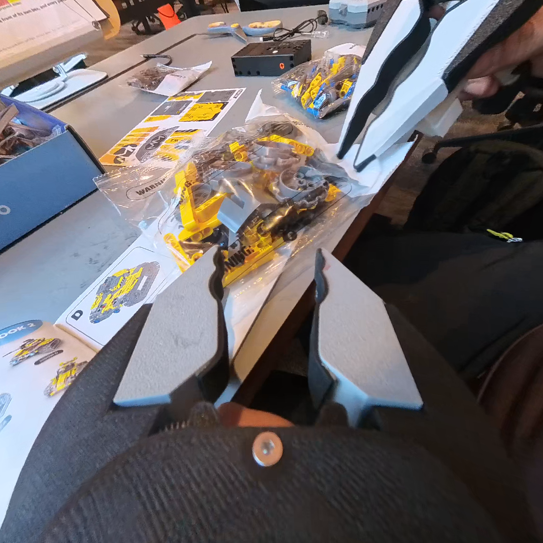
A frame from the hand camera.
**Distance of the sticker sheet at (178, 119) relative to the backpack at (490, 194)?**
approx. 26.4 inches

**Taking depth into account, what's the distance between pixel (456, 218) and pixel (426, 293)?**
approx. 21.4 inches

**what's the real distance pixel (206, 365) to pixel (156, 20)**
approx. 212.5 inches

**what is distance of pixel (178, 235) to the camera**
approx. 6.5 inches

